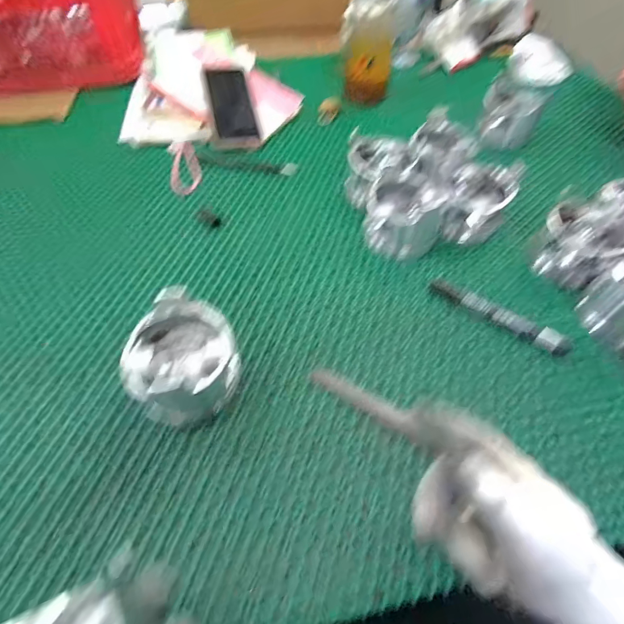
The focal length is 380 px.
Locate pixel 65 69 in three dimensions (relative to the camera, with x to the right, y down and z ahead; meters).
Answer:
(-0.424, -0.417, 0.653)

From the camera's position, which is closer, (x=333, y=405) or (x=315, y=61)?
(x=333, y=405)

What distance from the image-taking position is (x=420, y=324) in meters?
0.396

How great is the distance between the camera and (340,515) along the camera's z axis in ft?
0.960

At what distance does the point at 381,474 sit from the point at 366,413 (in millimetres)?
52

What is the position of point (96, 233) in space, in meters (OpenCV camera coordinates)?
(-0.277, -0.101, 0.489)

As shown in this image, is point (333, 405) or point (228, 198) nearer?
point (333, 405)

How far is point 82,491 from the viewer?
0.300 meters

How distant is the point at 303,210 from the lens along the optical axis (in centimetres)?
50.2

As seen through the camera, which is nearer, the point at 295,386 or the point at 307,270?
the point at 295,386

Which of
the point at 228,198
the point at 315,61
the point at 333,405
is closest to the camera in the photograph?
the point at 333,405

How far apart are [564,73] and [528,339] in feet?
2.173

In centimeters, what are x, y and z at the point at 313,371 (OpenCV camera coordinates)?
(0.2, 5.7, 36.4)

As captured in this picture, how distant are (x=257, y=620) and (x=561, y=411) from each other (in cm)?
29.8

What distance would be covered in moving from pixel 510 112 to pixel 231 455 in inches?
24.25

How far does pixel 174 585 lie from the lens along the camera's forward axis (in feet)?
0.863

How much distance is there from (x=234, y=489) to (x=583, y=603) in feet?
0.765

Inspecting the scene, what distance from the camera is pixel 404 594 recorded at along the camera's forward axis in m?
0.263

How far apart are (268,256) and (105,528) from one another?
0.992 feet

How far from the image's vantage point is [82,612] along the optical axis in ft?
0.559

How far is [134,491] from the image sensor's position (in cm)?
30.3

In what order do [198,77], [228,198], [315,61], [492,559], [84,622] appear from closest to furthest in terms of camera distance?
1. [84,622]
2. [492,559]
3. [228,198]
4. [198,77]
5. [315,61]

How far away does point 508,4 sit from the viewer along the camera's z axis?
0.715 metres
